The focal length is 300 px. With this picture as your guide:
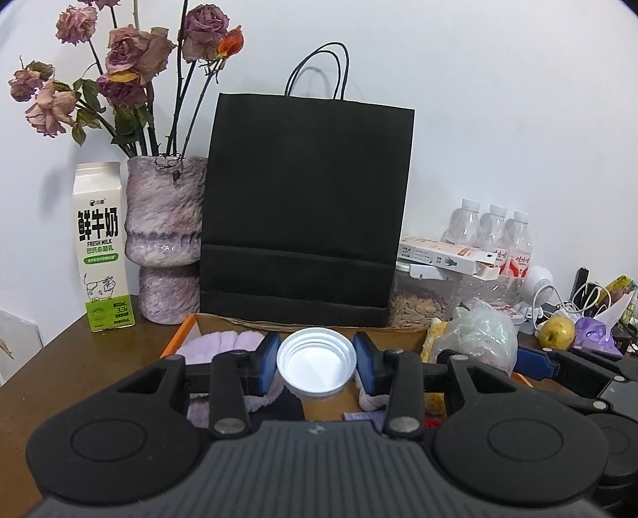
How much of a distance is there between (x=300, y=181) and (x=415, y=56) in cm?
32.1

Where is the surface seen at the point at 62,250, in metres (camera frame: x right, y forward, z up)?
(-0.548, 0.463, 0.033)

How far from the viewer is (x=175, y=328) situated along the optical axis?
39.1 centimetres

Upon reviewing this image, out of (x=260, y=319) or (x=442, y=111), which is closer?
(x=260, y=319)

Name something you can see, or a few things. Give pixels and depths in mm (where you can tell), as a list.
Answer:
- cup (316, 369): 125 mm
- desk (76, 359): 268 mm
- bag (305, 211): 361 mm
- vase (166, 235): 346 mm
- orange tray (176, 342)

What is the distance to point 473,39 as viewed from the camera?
38.1 centimetres

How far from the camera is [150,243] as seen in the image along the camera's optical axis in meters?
0.345

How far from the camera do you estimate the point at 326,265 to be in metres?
0.379

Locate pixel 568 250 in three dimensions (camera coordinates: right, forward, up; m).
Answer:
(0.581, 0.506, 0.036)

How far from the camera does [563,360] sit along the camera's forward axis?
127 millimetres

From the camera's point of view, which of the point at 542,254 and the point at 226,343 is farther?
the point at 542,254

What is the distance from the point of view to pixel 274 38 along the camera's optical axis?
38.2 cm

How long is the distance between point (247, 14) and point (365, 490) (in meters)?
0.585

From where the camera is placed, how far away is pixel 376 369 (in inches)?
4.03

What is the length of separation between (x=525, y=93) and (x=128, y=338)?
32.03 inches

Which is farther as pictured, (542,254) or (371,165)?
(542,254)

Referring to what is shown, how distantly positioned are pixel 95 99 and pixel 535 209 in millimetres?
795

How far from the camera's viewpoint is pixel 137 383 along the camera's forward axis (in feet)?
0.248
